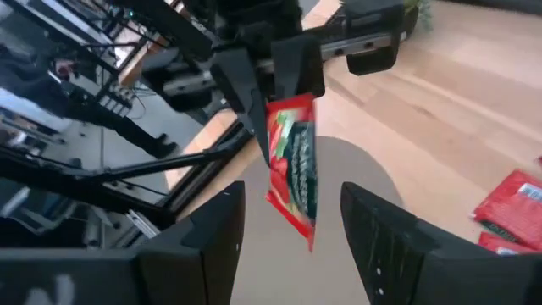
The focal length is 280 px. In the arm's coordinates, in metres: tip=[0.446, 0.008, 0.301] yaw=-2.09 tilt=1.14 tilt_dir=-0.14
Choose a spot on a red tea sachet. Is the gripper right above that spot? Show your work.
Red tea sachet: pixel (293, 169)
Going straight down, the gripper lands at: (454, 302)
Offset right in the picture ≈ -0.007 m
Offset up in the picture ≈ 0.022 m
Picture right, in the arm's axes = (cos(yaw), sin(yaw)) = (cos(-2.09), sin(-2.09)) = (-0.496, -0.868)
Picture up, in the arm's axes = (-sin(yaw), cos(yaw)) = (0.868, -0.496)
Move = offset right × picture right + offset up × picture up = -0.007 × (-0.496, -0.868) + 0.022 × (0.868, -0.496) = (0.023, -0.005) m
Target = tip + move = (0.446, 0.008) + (0.023, -0.005) = (0.469, 0.003) m
Distance to move = √(0.023² + (-0.005)²) = 0.024 m
Lined up (within 0.02 m)? 0.024 ≥ 0.02, so no
